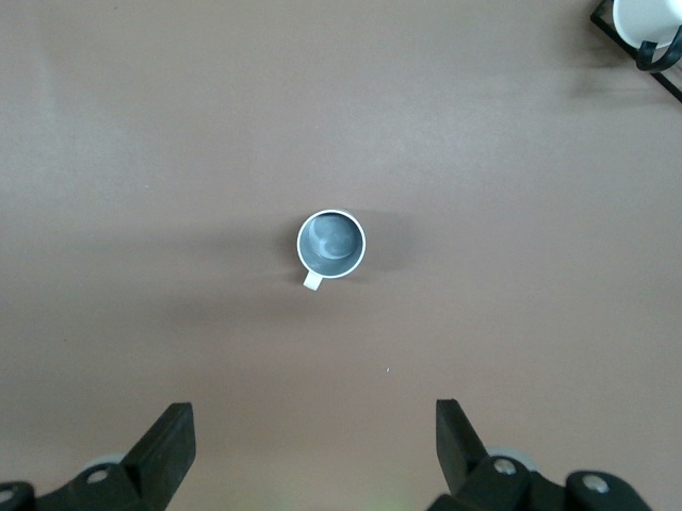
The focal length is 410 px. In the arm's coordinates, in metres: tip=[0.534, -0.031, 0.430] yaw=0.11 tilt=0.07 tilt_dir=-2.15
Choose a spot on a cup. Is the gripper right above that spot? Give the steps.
Cup: pixel (330, 242)
Spot straight below the gripper: (347, 247)
Error right in the picture ≈ -0.023 m
Error up in the picture ≈ 0.007 m
Picture right, in the arm's axes = (cos(yaw), sin(yaw)) = (cos(0.11), sin(0.11)) = (0.994, 0.110)
Picture up, in the arm's axes = (-sin(yaw), cos(yaw)) = (-0.110, 0.994)
Move = error right × picture right + error up × picture up = -0.023 × (0.994, 0.110) + 0.007 × (-0.110, 0.994) = (-0.024, 0.004) m
New position = tip + move = (0.534, -0.031) + (-0.024, 0.004) = (0.510, -0.027) m
Length of the move = √((-0.024)² + 0.004²) = 0.024 m
Lined up (within 0.02 m)? 0.024 ≥ 0.02, so no
